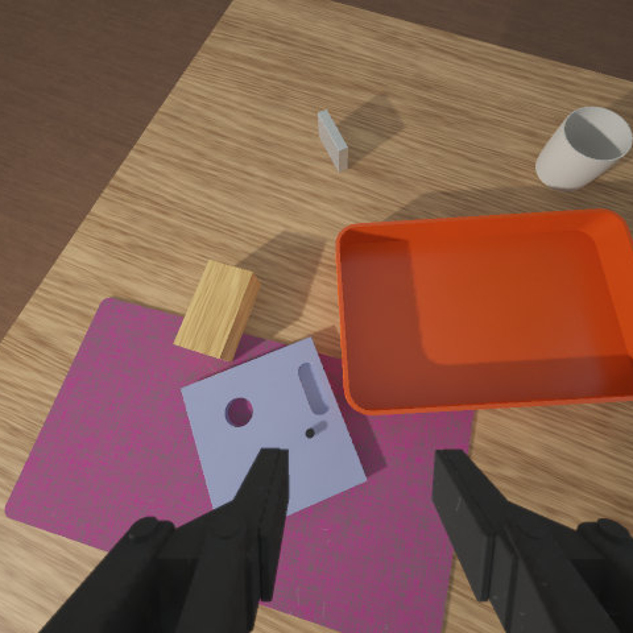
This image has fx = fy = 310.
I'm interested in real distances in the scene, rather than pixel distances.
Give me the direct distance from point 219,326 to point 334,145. around 10.7 inches
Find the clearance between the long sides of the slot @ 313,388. around 0.9 inches
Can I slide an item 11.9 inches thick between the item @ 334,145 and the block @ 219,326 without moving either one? no
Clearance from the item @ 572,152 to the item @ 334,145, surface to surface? around 10.1 inches
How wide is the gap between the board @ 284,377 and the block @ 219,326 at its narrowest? around 0.3 inches
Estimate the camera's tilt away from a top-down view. around 15 degrees
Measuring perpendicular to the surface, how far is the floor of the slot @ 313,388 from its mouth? around 0.3 inches
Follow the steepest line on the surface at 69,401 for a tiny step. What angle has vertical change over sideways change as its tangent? around 0 degrees
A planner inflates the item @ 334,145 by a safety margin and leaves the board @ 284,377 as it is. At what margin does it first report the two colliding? around 9.4 inches
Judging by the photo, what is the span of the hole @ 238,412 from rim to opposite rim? around 1.2 inches
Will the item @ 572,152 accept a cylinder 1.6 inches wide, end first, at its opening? yes
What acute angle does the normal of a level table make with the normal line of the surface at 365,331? around 0 degrees
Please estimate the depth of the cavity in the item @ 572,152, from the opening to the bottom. around 2.1 inches
